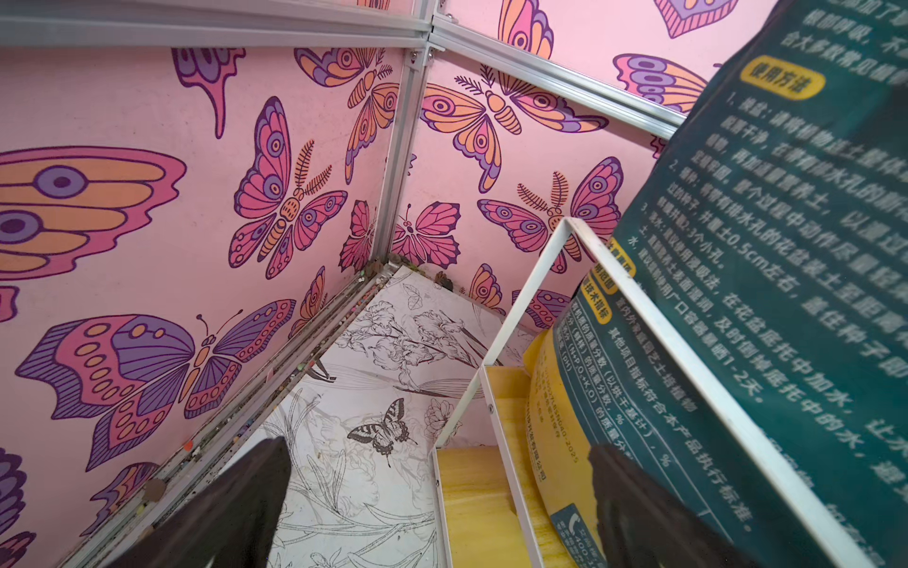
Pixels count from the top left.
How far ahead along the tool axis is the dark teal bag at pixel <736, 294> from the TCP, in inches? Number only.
1.7
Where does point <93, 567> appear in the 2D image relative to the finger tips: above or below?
below
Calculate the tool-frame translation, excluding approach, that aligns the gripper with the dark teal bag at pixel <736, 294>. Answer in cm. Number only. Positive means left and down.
(-11.2, -2.9)
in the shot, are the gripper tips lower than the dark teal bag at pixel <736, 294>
yes
